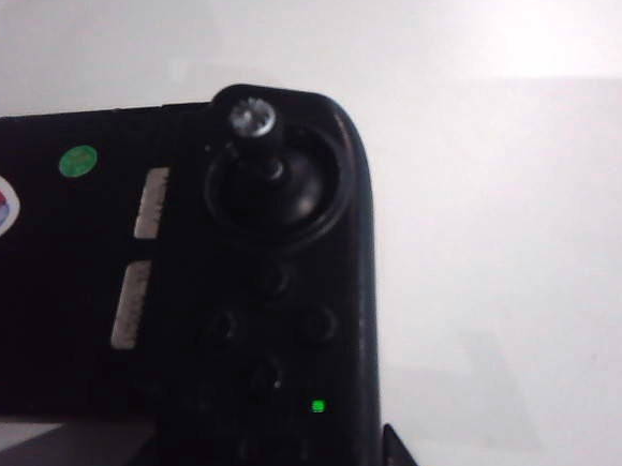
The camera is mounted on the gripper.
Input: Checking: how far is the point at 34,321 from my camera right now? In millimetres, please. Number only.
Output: 111
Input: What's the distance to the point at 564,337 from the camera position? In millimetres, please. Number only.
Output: 116
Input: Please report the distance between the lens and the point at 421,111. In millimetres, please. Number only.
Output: 154
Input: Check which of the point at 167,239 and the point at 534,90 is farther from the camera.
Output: point at 534,90
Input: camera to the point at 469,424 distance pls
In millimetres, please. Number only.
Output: 110
